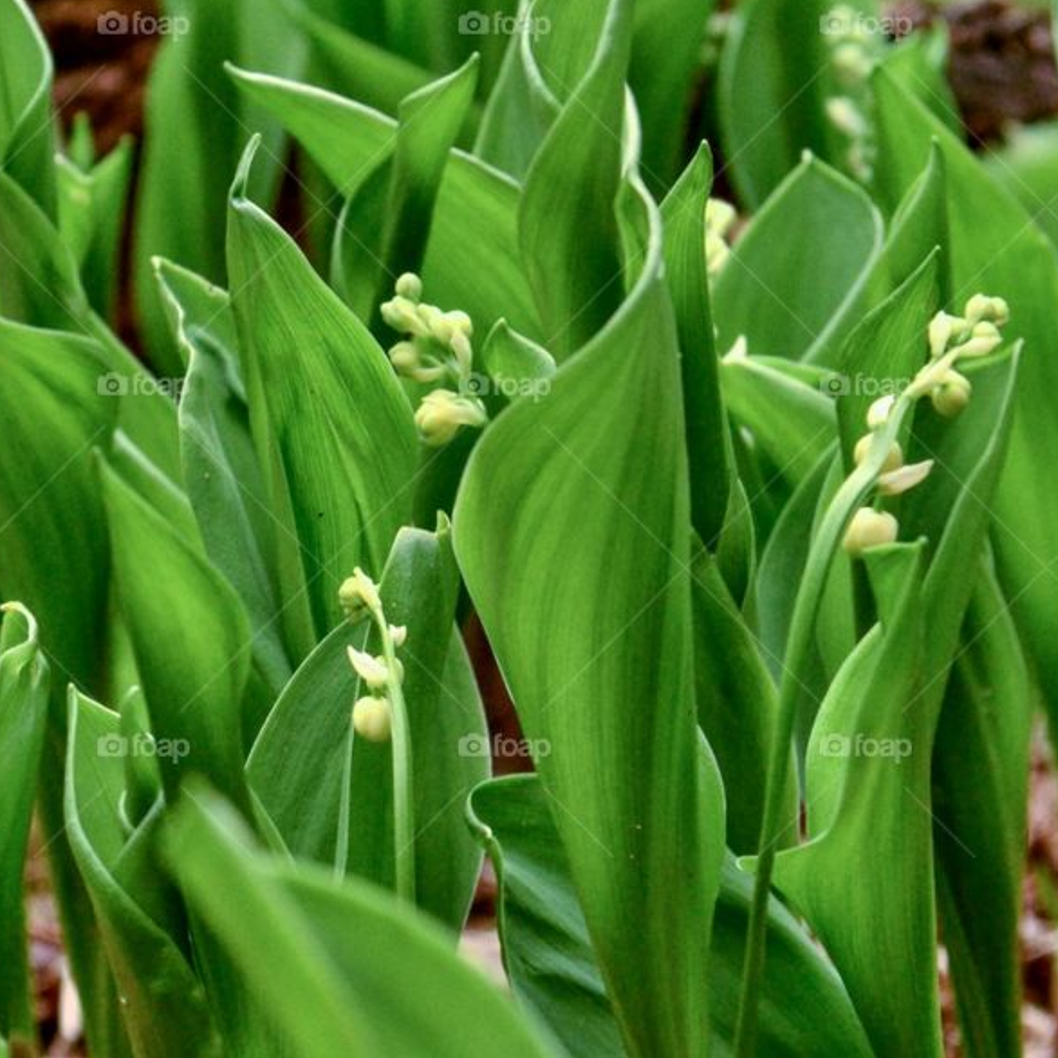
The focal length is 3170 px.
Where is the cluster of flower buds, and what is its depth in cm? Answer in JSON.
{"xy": [937, 396], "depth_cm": 46.2}
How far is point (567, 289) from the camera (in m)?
0.502
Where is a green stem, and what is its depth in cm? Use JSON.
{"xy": [775, 835], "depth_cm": 45.9}
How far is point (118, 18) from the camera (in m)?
0.953
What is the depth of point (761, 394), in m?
0.550
